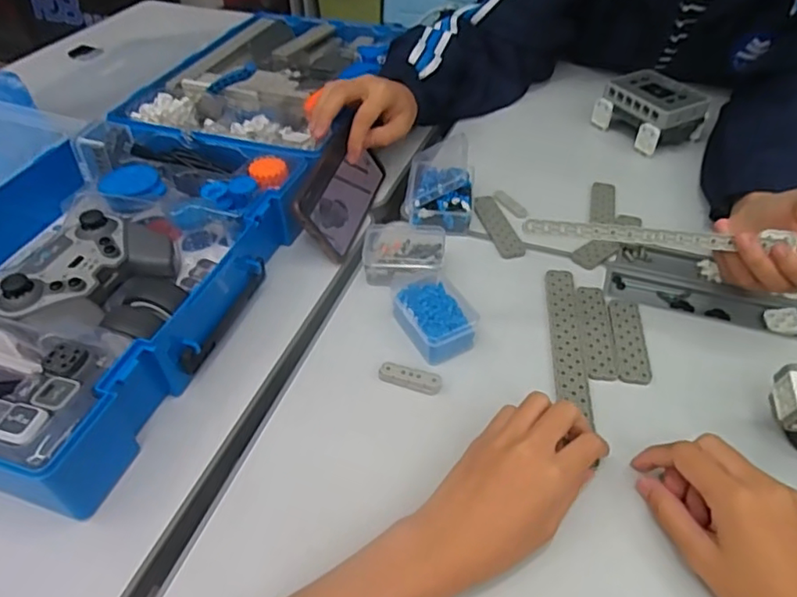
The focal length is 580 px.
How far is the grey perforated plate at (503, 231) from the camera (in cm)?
59.9
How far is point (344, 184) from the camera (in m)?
0.582
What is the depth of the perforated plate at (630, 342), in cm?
48.8
